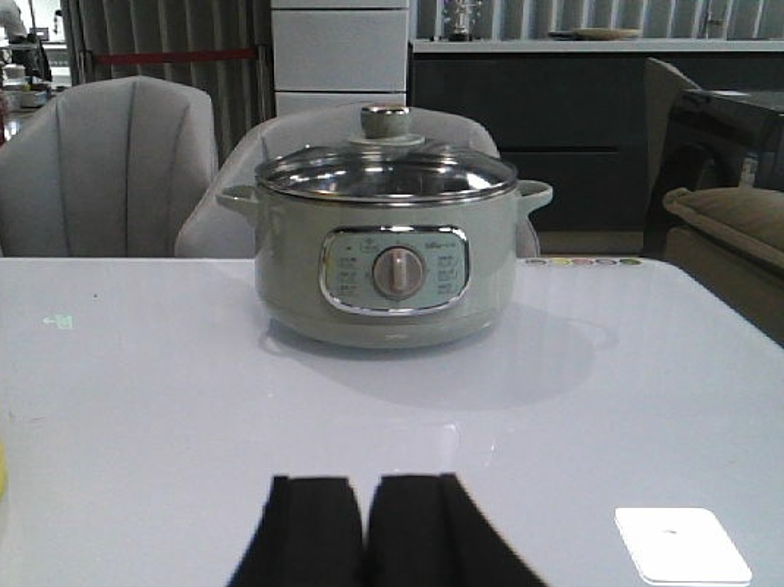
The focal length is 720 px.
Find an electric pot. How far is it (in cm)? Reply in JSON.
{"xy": [389, 227], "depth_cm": 56.0}
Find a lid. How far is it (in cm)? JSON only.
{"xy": [393, 157], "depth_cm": 63.6}
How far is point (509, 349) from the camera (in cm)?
64.3
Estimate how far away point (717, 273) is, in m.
1.481
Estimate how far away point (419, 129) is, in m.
1.021
